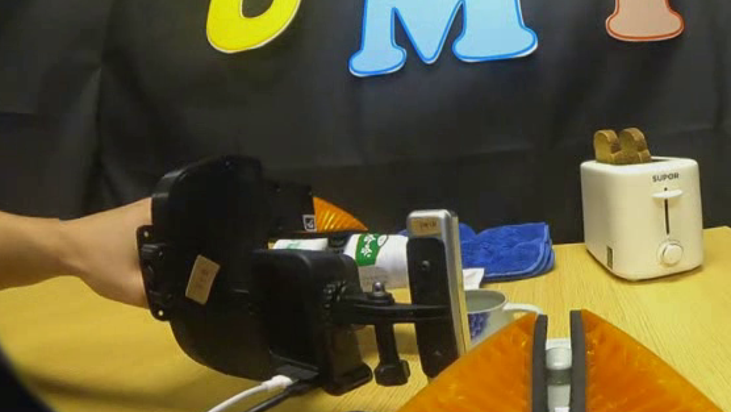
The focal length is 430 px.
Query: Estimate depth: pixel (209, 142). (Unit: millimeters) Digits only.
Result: 961
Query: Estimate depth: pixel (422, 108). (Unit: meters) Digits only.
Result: 0.743
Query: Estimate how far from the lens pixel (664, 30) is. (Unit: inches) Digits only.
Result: 21.1
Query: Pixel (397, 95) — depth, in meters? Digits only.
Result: 0.758
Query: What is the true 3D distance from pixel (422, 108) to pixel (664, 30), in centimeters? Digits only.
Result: 48.2
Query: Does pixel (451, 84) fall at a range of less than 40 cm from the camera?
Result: No
